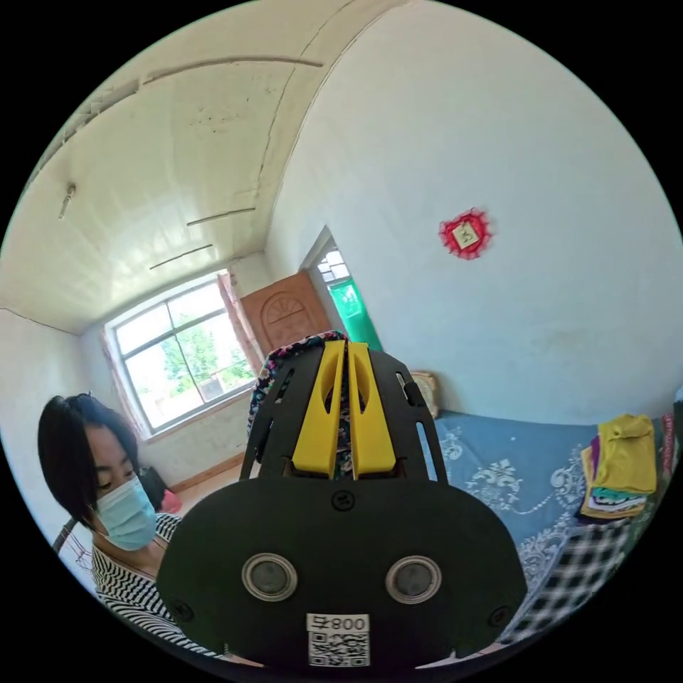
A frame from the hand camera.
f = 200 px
Prompt: From where this photo was taken, how far away is the surface at 403,341? Roughly is fine.
Response: I'd estimate 1201 millimetres.

Prompt: Depth estimate for the surface at 359,213, please. Roughly is fine.
Response: Its depth is about 1029 millimetres.

Prompt: Distance of the surface at 226,415 from the lens? Roughly is fine.
Response: 2518 millimetres from the camera.

Prompt: Which is the more distant of the surface at 202,250 and the surface at 448,272?
Response: I'd go with the surface at 202,250.

Prompt: What's the camera's distance to the surface at 341,187? Roughly is fine.
Response: The camera is 1034 millimetres from the surface at 341,187.

Prompt: How much distance separates the camera from the surface at 335,205? Roughly is fine.
Response: 1166 millimetres.

Prompt: Now find how far the surface at 448,272 is from the surface at 202,250. Roughly is fine.
Response: Close to 2813 millimetres.

